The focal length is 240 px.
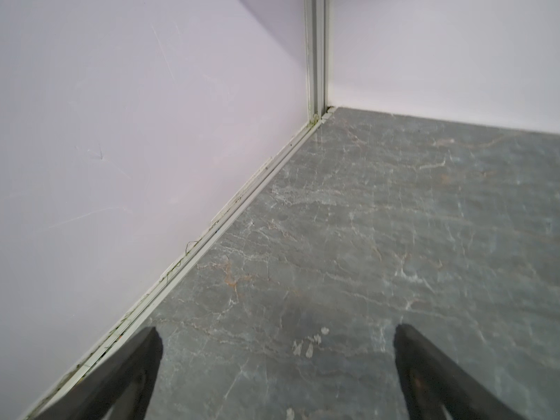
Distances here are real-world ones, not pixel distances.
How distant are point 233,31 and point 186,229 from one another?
0.271 meters

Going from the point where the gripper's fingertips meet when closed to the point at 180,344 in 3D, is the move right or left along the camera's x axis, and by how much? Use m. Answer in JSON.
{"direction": "left", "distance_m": 0.091}

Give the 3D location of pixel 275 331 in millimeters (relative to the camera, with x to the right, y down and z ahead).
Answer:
(-4, 106, 222)

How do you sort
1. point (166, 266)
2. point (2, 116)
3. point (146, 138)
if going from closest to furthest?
point (2, 116)
point (146, 138)
point (166, 266)

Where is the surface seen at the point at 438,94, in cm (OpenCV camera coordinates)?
(27.8, -19.1, 42.5)

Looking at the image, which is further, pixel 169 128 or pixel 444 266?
pixel 169 128

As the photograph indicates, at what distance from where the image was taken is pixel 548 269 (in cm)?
23.1

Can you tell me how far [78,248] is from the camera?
0.234 metres

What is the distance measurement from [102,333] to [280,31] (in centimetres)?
49.4

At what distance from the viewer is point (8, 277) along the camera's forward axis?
19.6cm

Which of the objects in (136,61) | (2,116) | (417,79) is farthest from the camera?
(417,79)

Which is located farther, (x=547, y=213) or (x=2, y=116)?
(x=547, y=213)

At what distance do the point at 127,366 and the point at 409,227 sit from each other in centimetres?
29.0

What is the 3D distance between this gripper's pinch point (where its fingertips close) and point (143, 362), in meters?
0.047

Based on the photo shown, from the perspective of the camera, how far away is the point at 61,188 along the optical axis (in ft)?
0.692

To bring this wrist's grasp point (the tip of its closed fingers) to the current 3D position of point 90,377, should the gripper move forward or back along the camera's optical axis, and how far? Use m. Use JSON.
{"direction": "back", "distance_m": 0.028}

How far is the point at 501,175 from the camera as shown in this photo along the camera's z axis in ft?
1.046

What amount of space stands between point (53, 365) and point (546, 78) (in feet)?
2.323

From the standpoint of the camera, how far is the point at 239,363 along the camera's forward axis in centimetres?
20.8

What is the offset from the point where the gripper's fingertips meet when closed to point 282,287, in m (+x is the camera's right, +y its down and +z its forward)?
(0.007, 0.027, 0.157)

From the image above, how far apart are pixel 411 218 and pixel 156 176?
0.314 m

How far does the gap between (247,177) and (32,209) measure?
0.286 metres

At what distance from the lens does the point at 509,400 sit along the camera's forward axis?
0.173 m

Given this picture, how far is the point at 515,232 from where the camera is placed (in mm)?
261

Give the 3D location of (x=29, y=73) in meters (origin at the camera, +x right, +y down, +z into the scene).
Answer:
(-0.198, -0.101, 0.177)

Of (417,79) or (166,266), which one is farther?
(417,79)

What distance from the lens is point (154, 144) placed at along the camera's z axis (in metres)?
0.273
